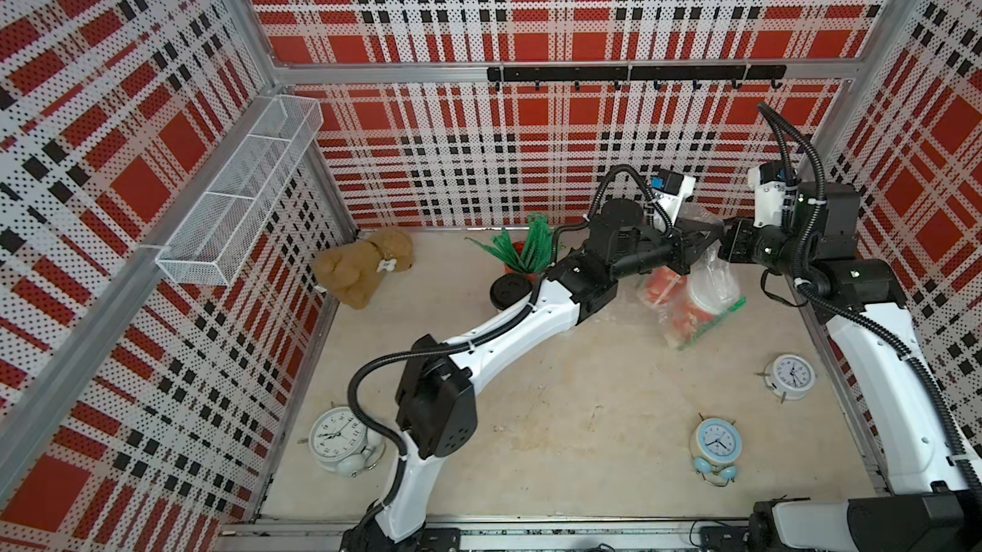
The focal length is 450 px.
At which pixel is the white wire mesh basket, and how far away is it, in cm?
(221, 230), 71.6 cm
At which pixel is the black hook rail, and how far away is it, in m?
(735, 72), 0.893 m
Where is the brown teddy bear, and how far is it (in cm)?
(351, 271), 98.5 cm
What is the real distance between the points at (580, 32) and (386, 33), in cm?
37.2
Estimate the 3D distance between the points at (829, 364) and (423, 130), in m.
1.07
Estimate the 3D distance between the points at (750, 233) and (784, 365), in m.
0.43
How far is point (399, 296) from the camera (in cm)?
108.0
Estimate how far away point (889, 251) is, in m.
0.87
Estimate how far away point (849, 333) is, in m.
0.47
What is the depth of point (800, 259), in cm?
52.1
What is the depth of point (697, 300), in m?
0.74
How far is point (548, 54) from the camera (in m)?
0.90
